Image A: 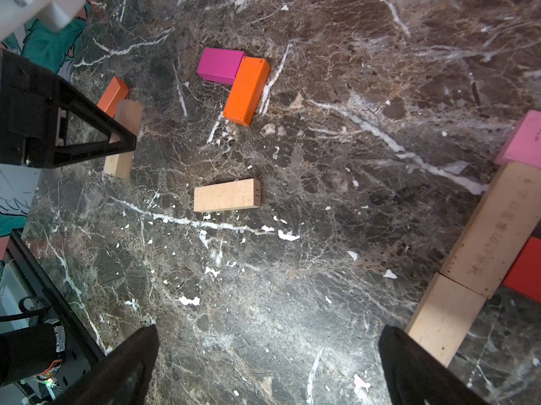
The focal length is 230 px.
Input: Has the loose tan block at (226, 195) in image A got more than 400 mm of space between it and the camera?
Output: nope
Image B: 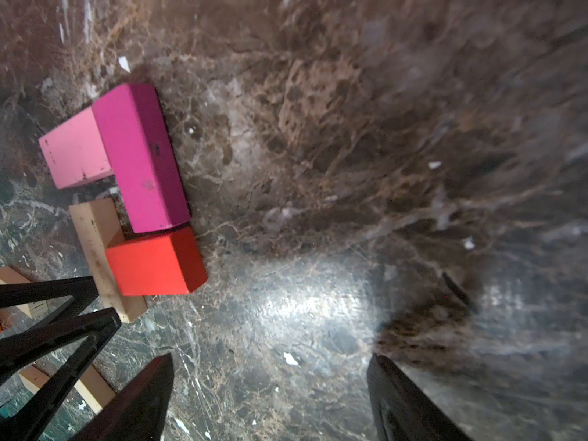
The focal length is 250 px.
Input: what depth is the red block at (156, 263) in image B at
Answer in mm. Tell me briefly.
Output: Looks like 120 mm.
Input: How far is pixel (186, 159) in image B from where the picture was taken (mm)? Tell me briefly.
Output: 114 mm from the camera.
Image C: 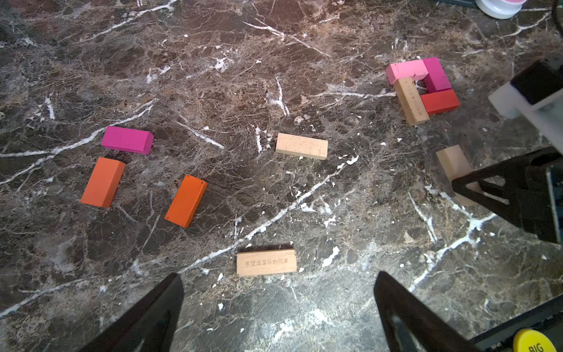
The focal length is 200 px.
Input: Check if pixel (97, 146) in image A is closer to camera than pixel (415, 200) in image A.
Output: nope
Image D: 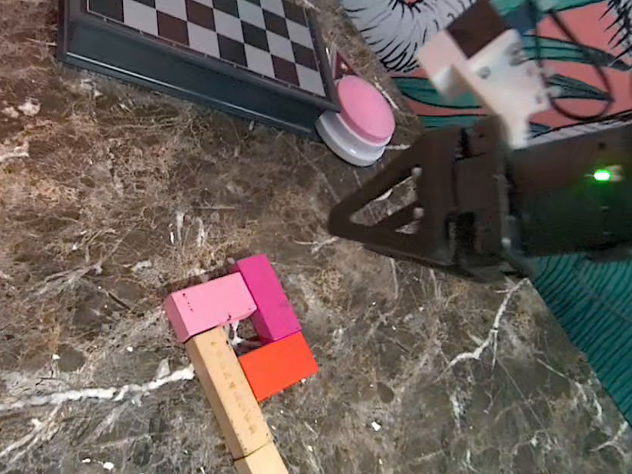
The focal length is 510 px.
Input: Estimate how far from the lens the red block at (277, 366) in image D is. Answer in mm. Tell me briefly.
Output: About 344 mm.
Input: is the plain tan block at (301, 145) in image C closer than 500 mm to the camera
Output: yep
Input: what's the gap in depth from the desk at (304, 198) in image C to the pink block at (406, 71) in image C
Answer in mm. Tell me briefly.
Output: My estimate is 47 mm.
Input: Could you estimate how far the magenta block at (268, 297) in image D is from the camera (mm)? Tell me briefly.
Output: Close to 370 mm.
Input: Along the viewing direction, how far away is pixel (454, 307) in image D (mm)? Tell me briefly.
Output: About 531 mm from the camera.
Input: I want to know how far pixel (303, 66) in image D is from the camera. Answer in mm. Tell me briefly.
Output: 501 mm.
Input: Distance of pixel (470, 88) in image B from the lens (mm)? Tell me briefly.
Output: About 73 mm.
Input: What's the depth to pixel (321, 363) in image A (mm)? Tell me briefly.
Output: 182 mm.
